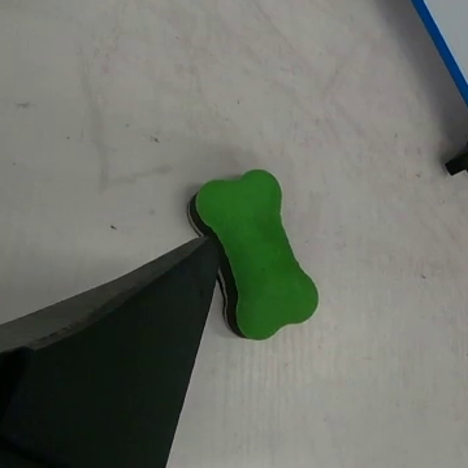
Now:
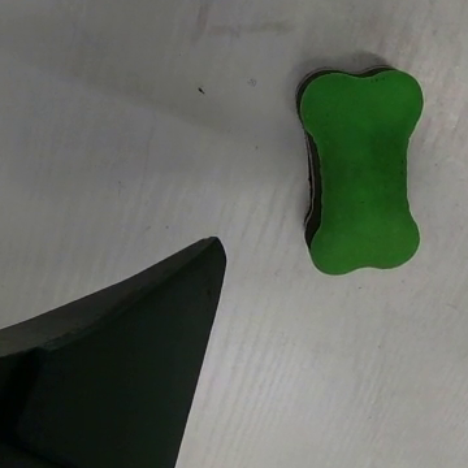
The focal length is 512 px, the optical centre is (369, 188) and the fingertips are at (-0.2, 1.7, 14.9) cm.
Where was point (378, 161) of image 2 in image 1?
[264, 234]
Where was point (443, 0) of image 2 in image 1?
[268, 131]
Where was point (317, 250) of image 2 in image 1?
[242, 318]
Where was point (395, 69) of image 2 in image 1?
[254, 170]
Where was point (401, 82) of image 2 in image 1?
[260, 175]
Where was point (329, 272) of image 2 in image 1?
[258, 338]
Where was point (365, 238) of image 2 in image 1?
[275, 298]
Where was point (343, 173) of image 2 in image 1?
[243, 249]
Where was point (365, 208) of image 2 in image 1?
[267, 273]
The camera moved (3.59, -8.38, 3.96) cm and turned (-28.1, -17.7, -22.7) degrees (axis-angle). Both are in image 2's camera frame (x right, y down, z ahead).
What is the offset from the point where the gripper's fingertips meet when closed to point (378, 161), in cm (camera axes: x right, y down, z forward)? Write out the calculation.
Match in image 1: (264, 234)
Lens distortion: small
Without the rotation = (264, 234) rotated by (28.1, 17.7, 22.7) degrees = (464, -39)
Disparity in y = -39 - 161 = -200 px
Pixels from centre = -39 - 188 = -227 px
Depth = (focal length * move down - pixels from centre * move ahead) / disparity = (512 * (-8.38) - (-227) * 3.96) / (-200) = (-4290.56 - (-898.92)) / (-200) = -3391.64 / (-200) = 17.0 cm
Right of the camera = (x - centre x) * depth / focal length = (378 - 369) * 17.0 / 512 = 0.3 cm
Down from the camera = (y - centre y) * depth / focal length = (161 - 188) * 17.0 / 512 = -0.9 cm
From the fingertips = (right, down, depth) - fingertips = (0.3, -0.9, 17.0) - (-0.2, 1.7, 14.9) = (0.5, -2.6, 2.1) cm
Would closing now pinch that exact spot? no
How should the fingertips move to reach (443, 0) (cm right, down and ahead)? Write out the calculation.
Match in image 1: (268, 131)
Lens distortion: small
Without the rotation = (268, 131) rotated by (28.1, 17.7, 22.7) degrees = (517, -167)
Disparity in y = -167 - 0 = -167 px
Pixels from centre = -167 - 188 = -355 px
Depth = (focal length * move down - pixels from centre * move ahead) / disparity = (512 * (-8.38) - (-355) * 3.96) / (-167) = (-4290.56 - (-1405.8)) / (-167) = -2884.76 / (-167) = 17.3 cm
Right of the camera = (x - centre x) * depth / focal length = (443 - 369) * 17.3 / 512 = 2.5 cm
Down from the camera = (y - centre y) * depth / focal length = (0 - 188) * 17.3 / 512 = -6.4 cm
From the fingertips = (right, down, depth) - fingertips = (2.5, -6.4, 17.3) - (-0.2, 1.7, 14.9) = (2.7, -8.1, 2.4) cm
Would closing now pinch that exact spot? no
